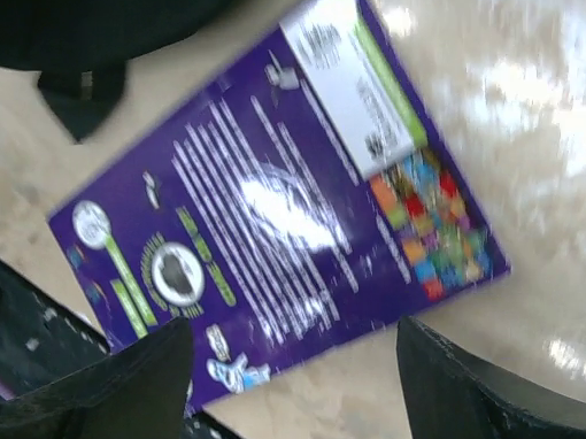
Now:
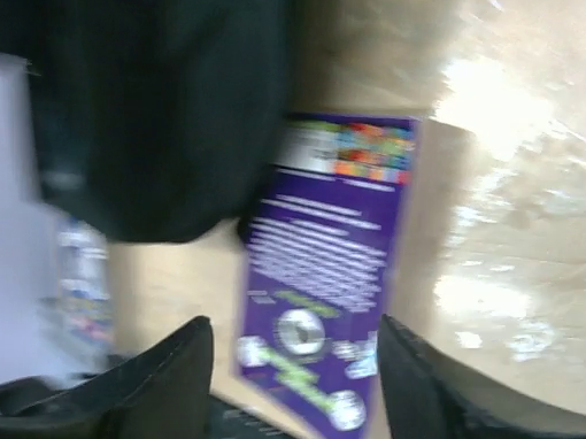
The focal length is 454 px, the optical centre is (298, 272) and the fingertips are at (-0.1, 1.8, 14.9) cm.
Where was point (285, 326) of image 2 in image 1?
[168, 257]
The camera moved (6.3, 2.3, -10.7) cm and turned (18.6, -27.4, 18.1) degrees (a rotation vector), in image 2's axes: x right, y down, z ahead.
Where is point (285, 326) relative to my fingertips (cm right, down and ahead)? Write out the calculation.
In image 1: (168, 257)
Lens distortion: small
Without the rotation = (168, 257) rotated by (-18.6, 27.4, -18.1) degrees = (414, 415)
Shift in x = 414 - 285 = 129 px
Pixels from centre = 414 - 298 = 116 px
Depth = (focal length * move right - pixels from centre * move ahead) / shift = (454 * 6.3 - 116 * (-10.7)) / 129 = (2860.2 - (-1241.2)) / 129 = 4101.4 / 129 = 31.8 cm
Right of the camera = (x - centre x) * depth / focal length = (285 - 298) * 31.8 / 454 = -0.9 cm
Down from the camera = (y - centre y) * depth / focal length = (326 - 272) * 31.8 / 454 = 3.8 cm
From the fingertips = (right, down, depth) - fingertips = (-0.9, 3.8, 31.8) - (-0.1, 1.8, 14.9) = (-0.8, 2.0, 16.9) cm
Between the fingers? no
